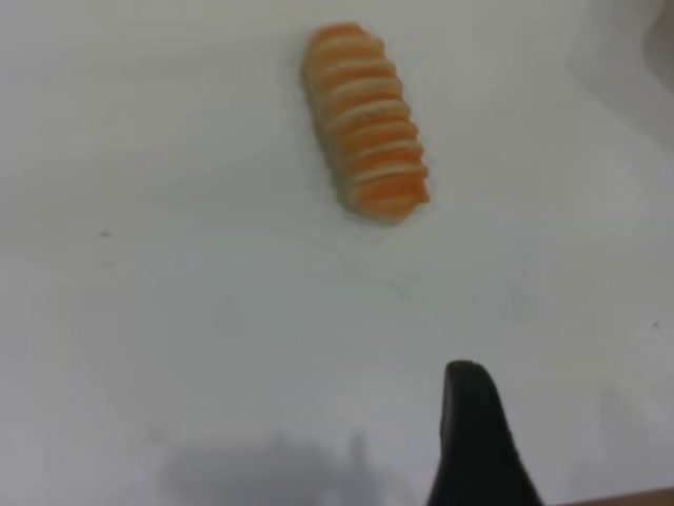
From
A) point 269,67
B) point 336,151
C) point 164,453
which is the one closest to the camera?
point 164,453

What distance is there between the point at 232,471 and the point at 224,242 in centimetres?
13.8

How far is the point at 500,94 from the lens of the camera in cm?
47.1

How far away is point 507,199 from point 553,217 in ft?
0.110

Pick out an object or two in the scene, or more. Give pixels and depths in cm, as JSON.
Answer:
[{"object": "bread", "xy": [365, 120], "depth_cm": 39.7}]

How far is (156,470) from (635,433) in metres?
0.284

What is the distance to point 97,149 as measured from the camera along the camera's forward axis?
0.419 m

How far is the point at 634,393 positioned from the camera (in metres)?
0.406

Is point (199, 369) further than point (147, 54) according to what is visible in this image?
No

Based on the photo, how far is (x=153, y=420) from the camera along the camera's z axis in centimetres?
36.9

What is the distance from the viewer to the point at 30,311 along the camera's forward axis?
15.07 inches

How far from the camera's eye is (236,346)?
0.388 m

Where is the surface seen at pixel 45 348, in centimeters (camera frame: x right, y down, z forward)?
(-17.3, 5.1, 37.7)

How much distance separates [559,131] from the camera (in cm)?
46.6

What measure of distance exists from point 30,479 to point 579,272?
13.87 inches

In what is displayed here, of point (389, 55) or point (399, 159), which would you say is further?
point (389, 55)

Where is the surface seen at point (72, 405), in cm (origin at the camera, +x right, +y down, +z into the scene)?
(-15.4, 8.2, 36.7)

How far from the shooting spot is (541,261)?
0.429 m
